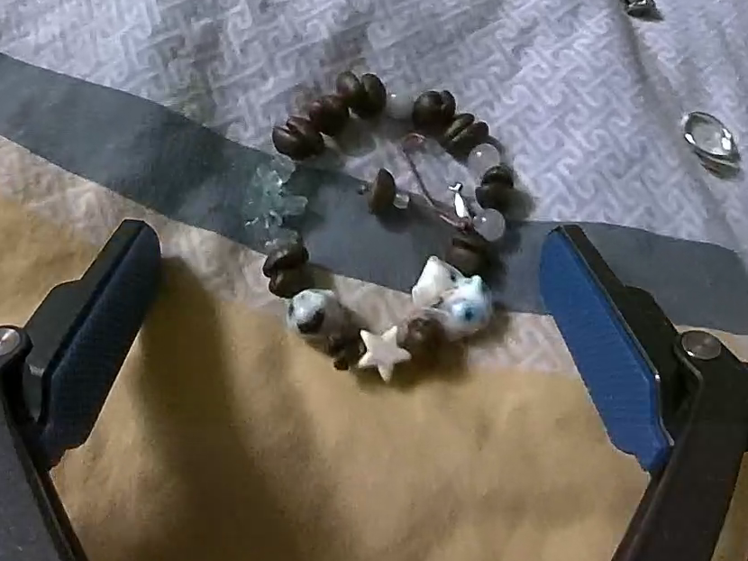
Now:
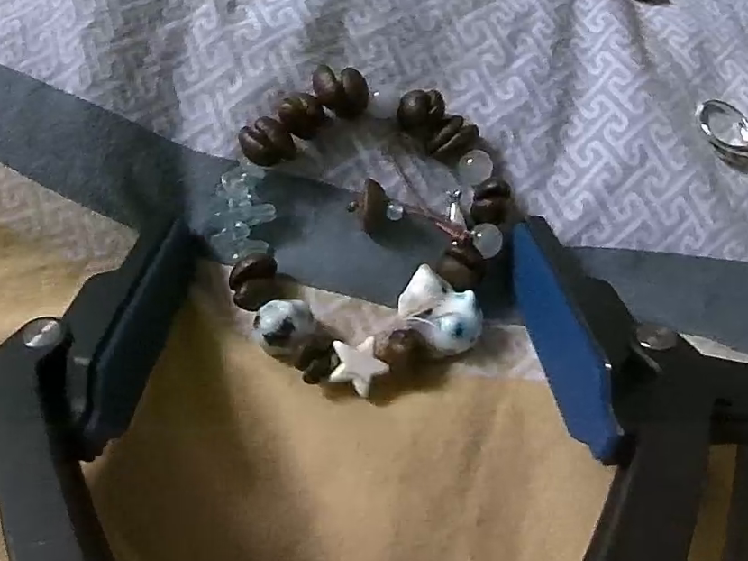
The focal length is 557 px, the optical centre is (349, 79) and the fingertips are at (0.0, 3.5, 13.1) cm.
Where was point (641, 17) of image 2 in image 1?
[635, 31]
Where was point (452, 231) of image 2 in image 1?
[455, 221]
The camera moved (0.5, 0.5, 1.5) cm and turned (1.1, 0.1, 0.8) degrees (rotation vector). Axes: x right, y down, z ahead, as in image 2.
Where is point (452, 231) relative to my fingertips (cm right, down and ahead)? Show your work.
Same point in image 1: (455, 221)
Lens distortion: small
With the camera's turn undone = (455, 221) rotated by (-1.1, -0.1, -0.8) degrees = (457, 231)
Parallax in x = 457 - 452 = 5 px, too small to triangulate
Depth by eye ≈ 10.3 cm
Right of the camera = (x - centre x) · depth / focal length = (452 - 349) · 10.3 / 557 = 1.9 cm
Down from the camera = (y - centre y) · depth / focal length = (231 - 79) · 10.3 / 557 = 2.8 cm
From the fingertips = (right, down, depth) - fingertips = (1.9, 2.8, 10.3) - (0.0, 3.5, 13.1) = (1.9, -0.7, -2.8) cm
Is that point where the fingertips would close? maybe
